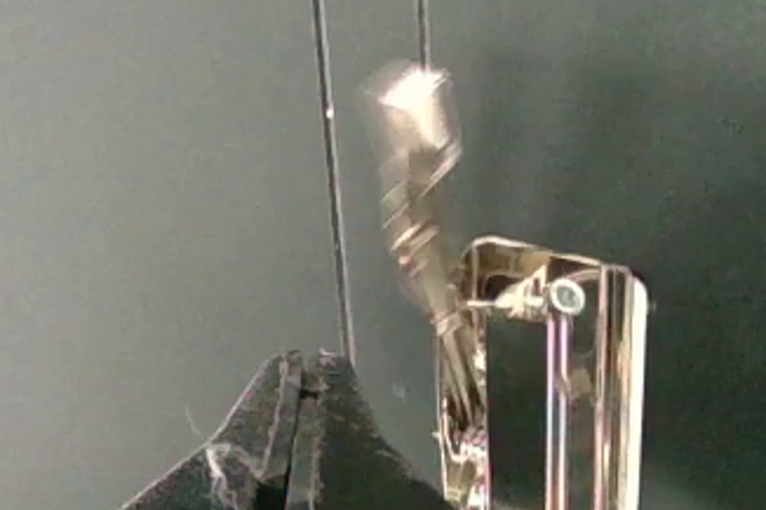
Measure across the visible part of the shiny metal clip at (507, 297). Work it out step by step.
True size ≈ 3.2 cm
Endpoints: (429, 315), (628, 270)
Apparent size = √((628 − 429)² + (315 − 270)²) = 204 px
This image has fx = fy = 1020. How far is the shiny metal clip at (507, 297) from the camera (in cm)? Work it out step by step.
Distance = focal length × true size / apparent size = 1020 × 3.2 / 204 = 16.0 cm
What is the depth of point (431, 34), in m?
0.15
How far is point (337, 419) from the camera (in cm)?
11.3
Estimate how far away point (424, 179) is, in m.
0.16
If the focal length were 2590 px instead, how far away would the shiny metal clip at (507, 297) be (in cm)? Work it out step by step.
Distance = focal length × true size / apparent size = 2590 × 3.2 / 204 = 40.6 cm
